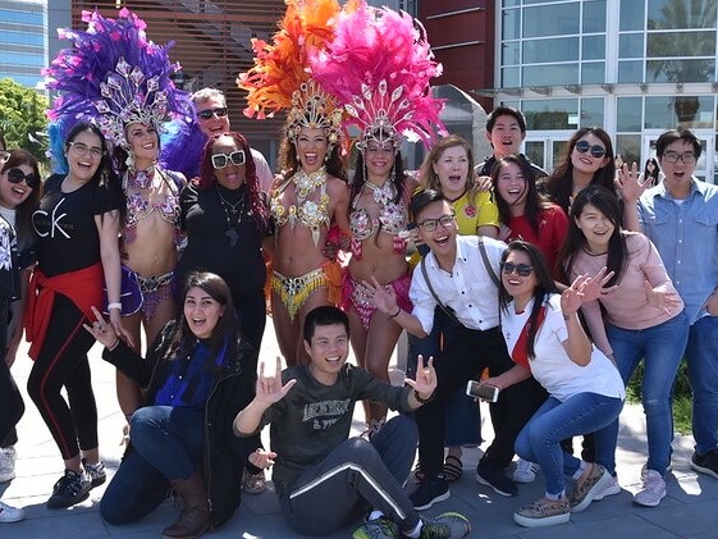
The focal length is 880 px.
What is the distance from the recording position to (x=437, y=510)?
4.42m

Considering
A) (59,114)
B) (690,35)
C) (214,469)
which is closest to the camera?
(214,469)

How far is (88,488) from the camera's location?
4.51 metres

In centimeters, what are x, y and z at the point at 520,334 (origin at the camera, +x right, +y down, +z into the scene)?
(81, 33, 441)

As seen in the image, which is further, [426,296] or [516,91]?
[516,91]

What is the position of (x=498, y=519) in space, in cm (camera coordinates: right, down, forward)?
(68, 122, 433)

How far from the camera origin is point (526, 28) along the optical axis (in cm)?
2589

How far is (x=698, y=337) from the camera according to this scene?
480cm

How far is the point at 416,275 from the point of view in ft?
15.5

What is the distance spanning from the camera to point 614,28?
24.7 m

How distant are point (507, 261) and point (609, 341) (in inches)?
32.2

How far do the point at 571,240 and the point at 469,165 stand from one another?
71 centimetres

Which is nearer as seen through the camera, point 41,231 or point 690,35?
point 41,231

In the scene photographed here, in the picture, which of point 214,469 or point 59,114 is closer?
point 214,469

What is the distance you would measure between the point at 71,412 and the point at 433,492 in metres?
1.93

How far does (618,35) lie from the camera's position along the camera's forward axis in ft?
81.0

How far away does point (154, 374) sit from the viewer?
4.34 m

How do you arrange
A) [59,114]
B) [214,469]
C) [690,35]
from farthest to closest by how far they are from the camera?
[690,35] → [59,114] → [214,469]

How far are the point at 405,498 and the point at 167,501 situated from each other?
4.43ft

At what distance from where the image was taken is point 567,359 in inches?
170

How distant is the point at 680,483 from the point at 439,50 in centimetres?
2454

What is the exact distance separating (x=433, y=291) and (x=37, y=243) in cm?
204

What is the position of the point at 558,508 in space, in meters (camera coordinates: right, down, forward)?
(0.96, 1.15, 4.25)
